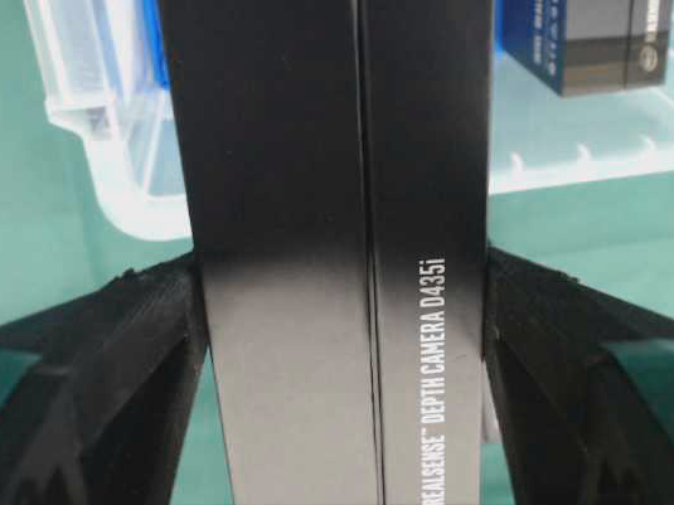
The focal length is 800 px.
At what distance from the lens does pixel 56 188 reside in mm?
475

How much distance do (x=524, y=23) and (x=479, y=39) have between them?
0.30 meters

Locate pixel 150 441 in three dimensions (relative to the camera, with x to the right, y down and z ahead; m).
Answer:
(-0.031, 0.031, 0.133)

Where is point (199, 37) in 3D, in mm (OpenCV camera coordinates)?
(-23, -36, 133)

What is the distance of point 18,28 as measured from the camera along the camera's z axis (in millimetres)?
429

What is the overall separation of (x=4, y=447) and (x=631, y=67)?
35.9cm

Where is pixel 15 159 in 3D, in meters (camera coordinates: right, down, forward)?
(-0.186, -0.054, 0.462)

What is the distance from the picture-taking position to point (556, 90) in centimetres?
38.9

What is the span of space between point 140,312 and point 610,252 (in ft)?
1.62

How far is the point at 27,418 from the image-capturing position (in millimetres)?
90

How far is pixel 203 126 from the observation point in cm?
14.0

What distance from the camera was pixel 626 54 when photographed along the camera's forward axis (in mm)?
378

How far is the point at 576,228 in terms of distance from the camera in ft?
1.80

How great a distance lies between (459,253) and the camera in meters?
0.15

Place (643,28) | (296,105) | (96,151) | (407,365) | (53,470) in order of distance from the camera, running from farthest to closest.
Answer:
(643,28)
(96,151)
(407,365)
(296,105)
(53,470)

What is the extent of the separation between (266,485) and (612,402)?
0.312 feet

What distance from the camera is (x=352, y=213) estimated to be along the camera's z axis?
14.7 centimetres

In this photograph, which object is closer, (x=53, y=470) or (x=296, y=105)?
(x=53, y=470)

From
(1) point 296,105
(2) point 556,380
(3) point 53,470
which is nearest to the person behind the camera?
(3) point 53,470

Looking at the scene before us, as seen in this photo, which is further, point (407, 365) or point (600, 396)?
point (407, 365)

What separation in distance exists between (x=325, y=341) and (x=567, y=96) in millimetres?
270

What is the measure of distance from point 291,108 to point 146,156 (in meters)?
0.22

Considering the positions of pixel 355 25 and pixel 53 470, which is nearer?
pixel 53 470
